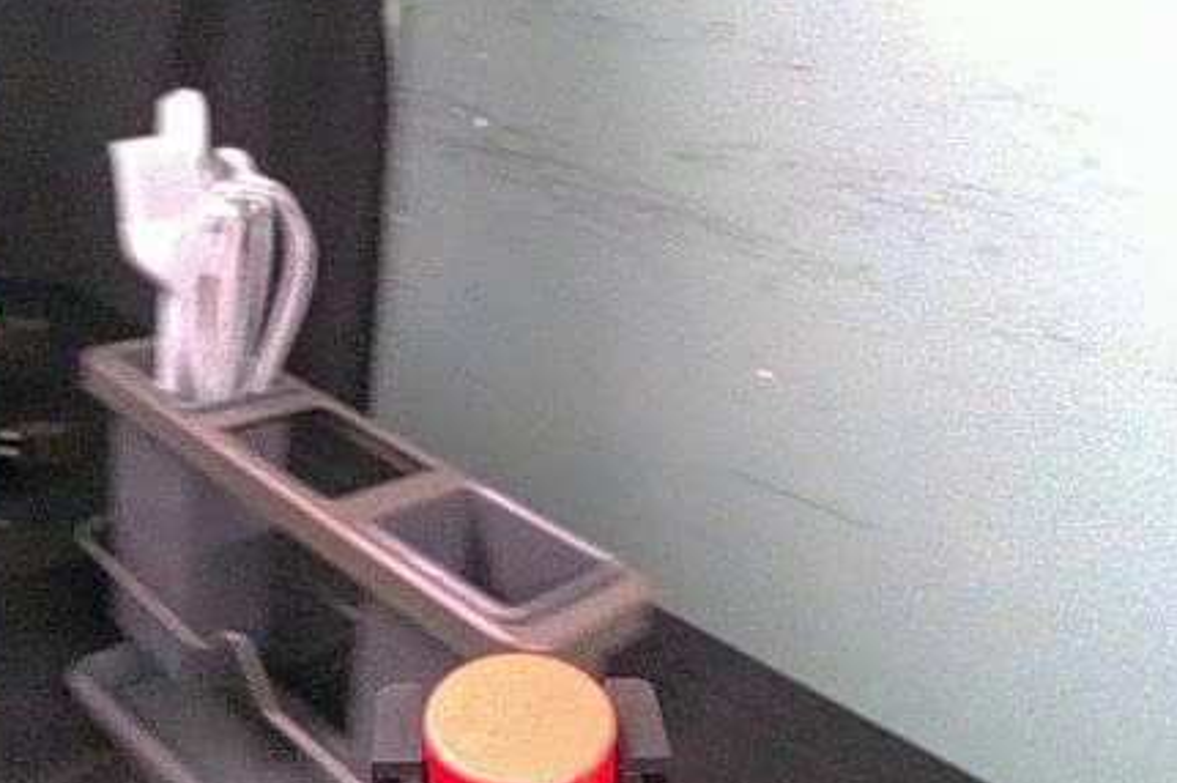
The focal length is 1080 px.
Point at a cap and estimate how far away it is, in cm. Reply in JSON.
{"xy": [521, 762], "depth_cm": 12.9}
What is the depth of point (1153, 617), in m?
0.708
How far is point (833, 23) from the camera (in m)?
0.765
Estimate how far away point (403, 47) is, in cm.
104.4
